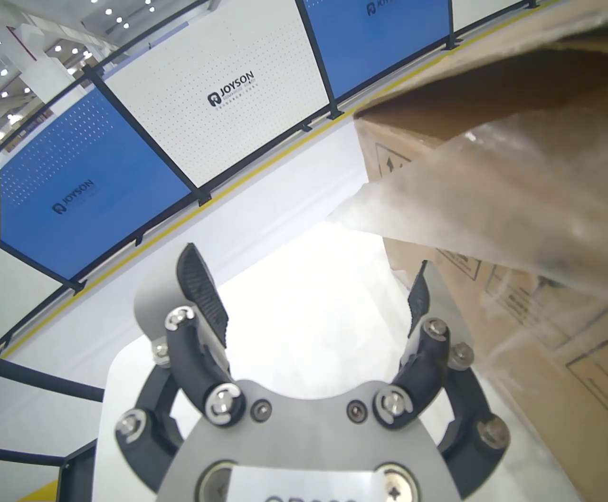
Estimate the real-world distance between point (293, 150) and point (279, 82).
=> roughly 0.56 metres
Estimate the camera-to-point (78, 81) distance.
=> 1.32 metres, roughly.
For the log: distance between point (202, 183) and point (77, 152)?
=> I'd say 0.87 metres.
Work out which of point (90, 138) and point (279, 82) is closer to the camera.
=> Point (90, 138).
